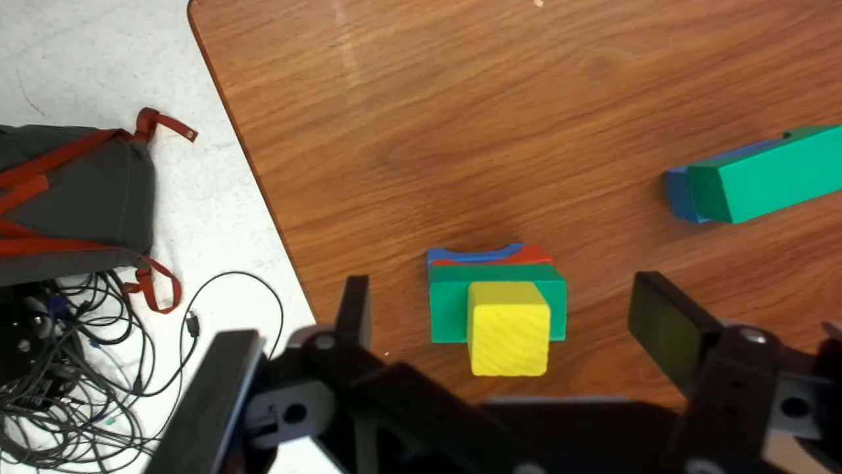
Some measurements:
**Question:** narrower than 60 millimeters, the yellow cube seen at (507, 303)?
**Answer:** Yes.

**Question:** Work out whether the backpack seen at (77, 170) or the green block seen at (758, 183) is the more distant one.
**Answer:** backpack

